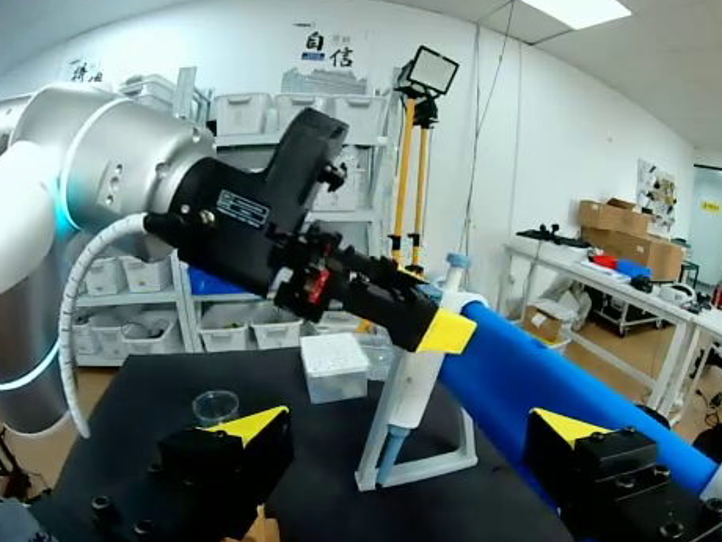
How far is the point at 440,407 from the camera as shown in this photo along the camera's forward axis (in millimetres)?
507

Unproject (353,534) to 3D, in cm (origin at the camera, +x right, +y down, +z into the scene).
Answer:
(-2.0, 28.7, 28.0)

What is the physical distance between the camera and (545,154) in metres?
2.542

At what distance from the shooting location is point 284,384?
0.579 m

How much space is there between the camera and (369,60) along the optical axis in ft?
6.788

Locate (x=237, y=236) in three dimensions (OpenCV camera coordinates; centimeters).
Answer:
(-6.5, -1.9, 16.6)

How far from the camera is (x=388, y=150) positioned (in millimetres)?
1724

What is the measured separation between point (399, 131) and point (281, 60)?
1.065 metres

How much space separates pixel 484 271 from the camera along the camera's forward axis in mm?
2687

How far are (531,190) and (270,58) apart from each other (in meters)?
2.390

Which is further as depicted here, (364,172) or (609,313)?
(609,313)

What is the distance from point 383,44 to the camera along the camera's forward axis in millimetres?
2051

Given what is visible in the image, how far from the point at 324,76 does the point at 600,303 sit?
3.094 metres

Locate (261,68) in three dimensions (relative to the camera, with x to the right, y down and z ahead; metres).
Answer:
(-0.745, -1.411, 1.936)

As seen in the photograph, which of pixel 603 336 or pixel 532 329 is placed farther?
pixel 603 336

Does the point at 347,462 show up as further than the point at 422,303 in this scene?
Yes

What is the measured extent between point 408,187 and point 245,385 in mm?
2026

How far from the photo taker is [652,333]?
2328mm

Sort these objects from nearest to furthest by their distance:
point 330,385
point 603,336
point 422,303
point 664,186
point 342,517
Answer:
point 422,303
point 342,517
point 330,385
point 603,336
point 664,186

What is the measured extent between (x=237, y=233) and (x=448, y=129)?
8.222 ft

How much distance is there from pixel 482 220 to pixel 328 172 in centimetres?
260.6

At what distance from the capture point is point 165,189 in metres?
0.154

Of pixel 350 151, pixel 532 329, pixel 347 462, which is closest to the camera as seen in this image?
pixel 347 462
